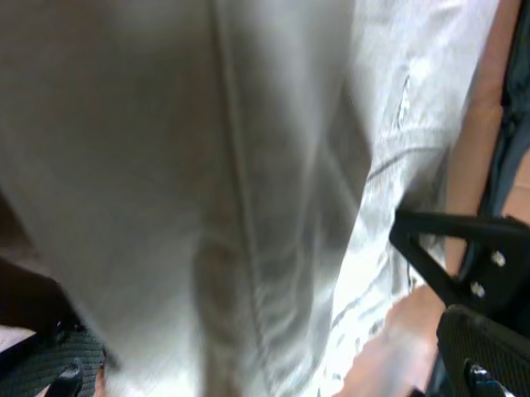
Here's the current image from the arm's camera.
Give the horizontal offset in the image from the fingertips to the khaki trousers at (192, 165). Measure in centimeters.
Should be 2.2 centimeters to the left.

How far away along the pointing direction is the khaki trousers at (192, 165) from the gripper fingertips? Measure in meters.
About 0.026 meters.

